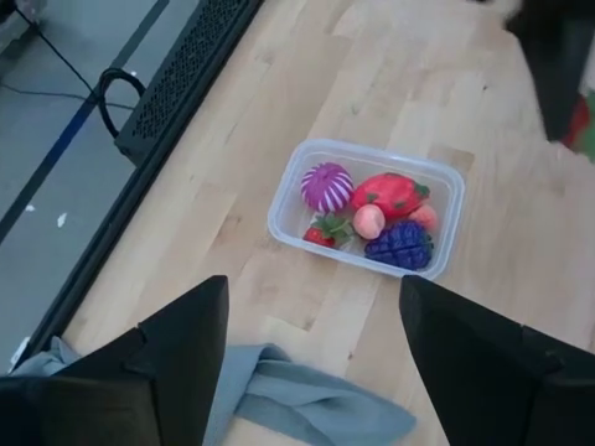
Which side of the visible produce at <389, 191> would you tap to send it away from the middle of the picture, right or left?
(A) right
(B) left
B
Facing the same way as the lens, would the visible produce at <389, 191> be off to your left or right?
(A) right
(B) left
A
Photographed from the same distance, which would take up fewer pixels in the image, the magenta striped ball at <325, 187> or the small peach-coloured fruit at <370, 217>?
(A) the small peach-coloured fruit
(B) the magenta striped ball
A
